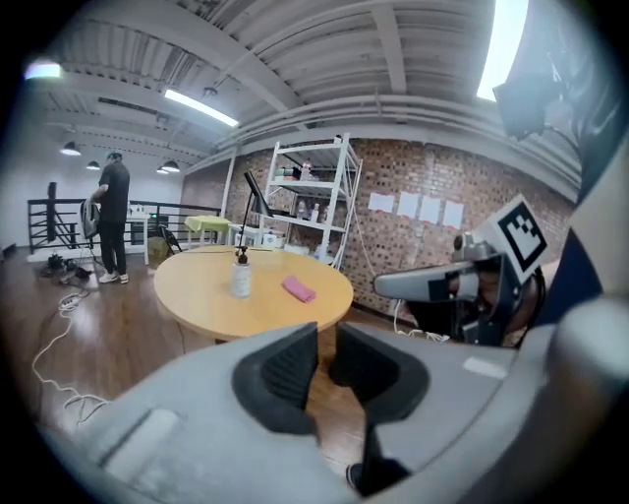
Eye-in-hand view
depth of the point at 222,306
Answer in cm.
35
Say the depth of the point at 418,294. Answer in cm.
12
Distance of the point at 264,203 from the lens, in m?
0.80
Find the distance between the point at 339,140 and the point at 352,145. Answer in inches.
28
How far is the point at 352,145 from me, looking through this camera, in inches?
70
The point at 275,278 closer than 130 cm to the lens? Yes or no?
yes
